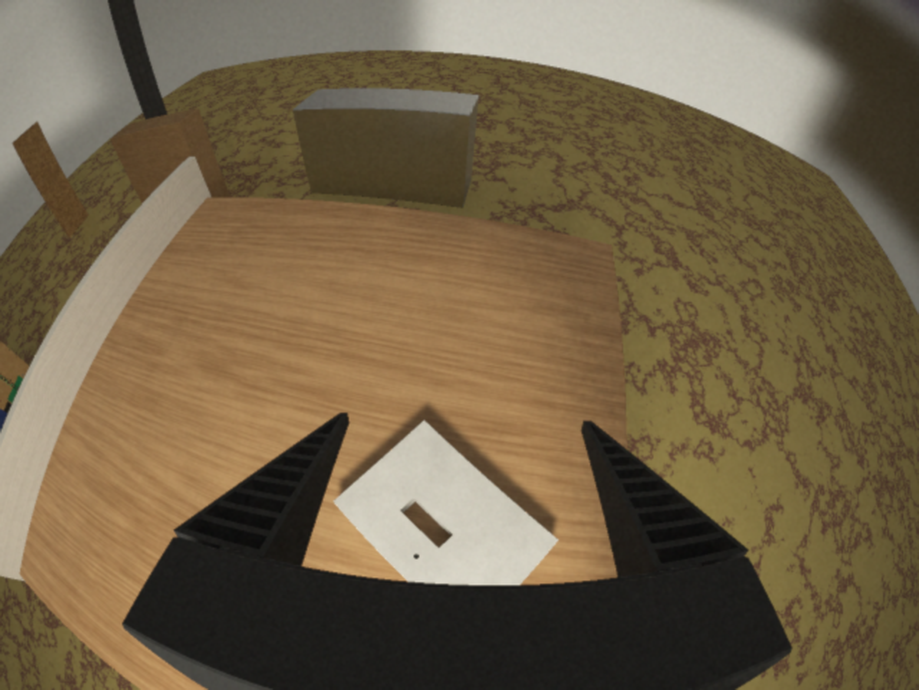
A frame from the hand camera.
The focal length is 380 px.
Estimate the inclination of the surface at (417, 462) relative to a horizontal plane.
0 deg
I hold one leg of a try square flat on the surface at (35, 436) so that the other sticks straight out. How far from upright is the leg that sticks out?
90 deg
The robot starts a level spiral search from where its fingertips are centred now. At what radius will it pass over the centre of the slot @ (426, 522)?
2.5 cm
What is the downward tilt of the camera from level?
57 deg
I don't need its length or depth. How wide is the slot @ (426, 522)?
2.1 cm
